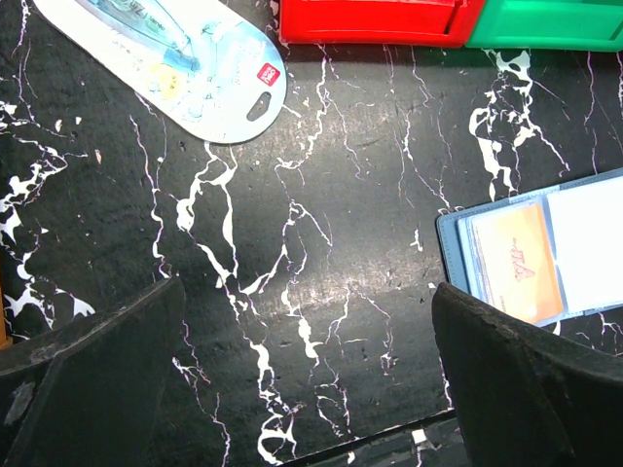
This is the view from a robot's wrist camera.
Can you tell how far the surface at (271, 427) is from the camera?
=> About 29.1 cm.
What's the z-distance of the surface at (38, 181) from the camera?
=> About 25.5 cm.
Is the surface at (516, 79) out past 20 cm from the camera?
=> Yes.
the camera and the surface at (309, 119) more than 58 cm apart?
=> No.
